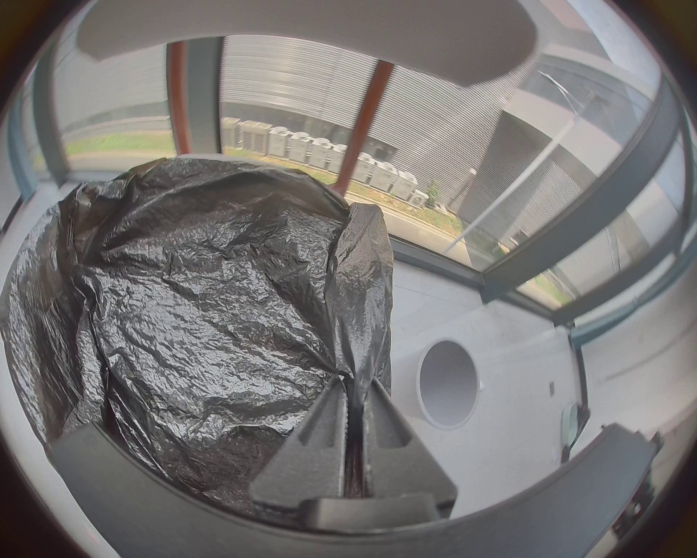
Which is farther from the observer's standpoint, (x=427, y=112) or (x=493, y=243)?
(x=493, y=243)

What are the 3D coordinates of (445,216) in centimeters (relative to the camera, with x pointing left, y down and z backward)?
(-38.6, -24.9, -67.9)

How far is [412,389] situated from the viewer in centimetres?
36.2

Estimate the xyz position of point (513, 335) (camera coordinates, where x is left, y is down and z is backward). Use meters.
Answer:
(-1.050, 0.358, -0.927)

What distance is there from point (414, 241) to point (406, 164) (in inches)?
14.07

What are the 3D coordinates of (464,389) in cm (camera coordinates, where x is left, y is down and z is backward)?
(-31.4, 29.6, -41.4)

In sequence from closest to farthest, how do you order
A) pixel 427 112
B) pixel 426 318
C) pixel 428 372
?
pixel 427 112 < pixel 428 372 < pixel 426 318

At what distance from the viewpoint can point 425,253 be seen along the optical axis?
2.777 feet

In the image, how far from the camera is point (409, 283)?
0.789 metres

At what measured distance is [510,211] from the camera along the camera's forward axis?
0.598 meters

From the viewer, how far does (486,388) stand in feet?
2.219

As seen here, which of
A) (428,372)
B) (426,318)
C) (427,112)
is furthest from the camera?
(426,318)

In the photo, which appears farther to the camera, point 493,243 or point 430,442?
point 493,243

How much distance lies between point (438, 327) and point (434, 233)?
1.316 ft

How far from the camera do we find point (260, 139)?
0.471m

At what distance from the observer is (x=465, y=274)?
2.943 feet

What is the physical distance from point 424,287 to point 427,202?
36.8 cm

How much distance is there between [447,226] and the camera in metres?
0.721

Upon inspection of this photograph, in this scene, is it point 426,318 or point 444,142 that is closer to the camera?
point 444,142

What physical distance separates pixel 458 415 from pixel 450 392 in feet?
0.285

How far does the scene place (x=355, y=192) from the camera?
0.636m

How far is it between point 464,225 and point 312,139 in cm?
66.1

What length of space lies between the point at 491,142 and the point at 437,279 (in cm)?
62.5
